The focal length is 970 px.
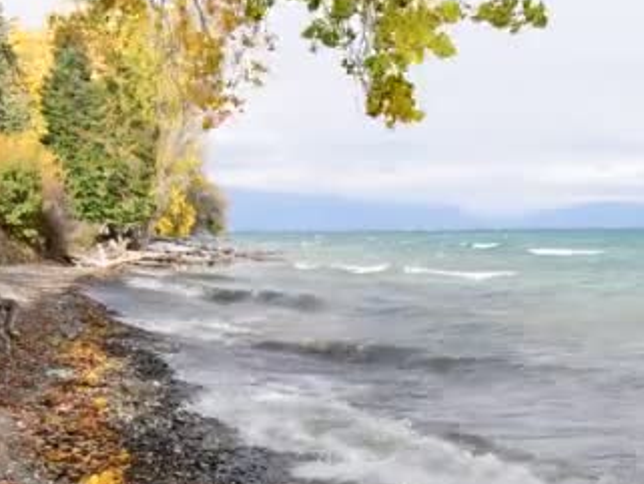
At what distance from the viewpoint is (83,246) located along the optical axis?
45.3 metres

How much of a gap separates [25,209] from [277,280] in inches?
574

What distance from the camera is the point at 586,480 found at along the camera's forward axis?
1192 centimetres

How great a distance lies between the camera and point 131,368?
17009 mm

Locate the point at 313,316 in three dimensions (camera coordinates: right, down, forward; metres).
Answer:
(-0.26, 2.35, 30.63)

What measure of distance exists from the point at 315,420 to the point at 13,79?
4009cm

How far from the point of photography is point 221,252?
67329 mm

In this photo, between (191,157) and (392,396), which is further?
(191,157)

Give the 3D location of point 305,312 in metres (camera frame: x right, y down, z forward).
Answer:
(-0.54, 2.32, 31.93)

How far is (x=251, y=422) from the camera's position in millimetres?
13889

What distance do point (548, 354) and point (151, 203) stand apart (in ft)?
109

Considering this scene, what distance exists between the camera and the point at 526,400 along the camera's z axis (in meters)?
17.4

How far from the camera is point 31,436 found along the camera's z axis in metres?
10.6

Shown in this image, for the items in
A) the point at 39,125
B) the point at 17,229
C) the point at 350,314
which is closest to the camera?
the point at 350,314

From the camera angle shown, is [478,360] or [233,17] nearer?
[233,17]

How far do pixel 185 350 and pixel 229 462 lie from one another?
9.67 meters

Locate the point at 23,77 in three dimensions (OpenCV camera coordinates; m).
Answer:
(-18.12, -9.98, 57.67)

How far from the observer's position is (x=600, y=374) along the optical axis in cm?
2068

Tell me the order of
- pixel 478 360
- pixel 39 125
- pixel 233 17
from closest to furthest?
pixel 233 17 → pixel 478 360 → pixel 39 125

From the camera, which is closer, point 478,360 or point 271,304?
point 478,360

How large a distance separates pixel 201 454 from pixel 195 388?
15.7ft

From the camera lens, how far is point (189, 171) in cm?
5844

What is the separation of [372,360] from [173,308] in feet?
31.3
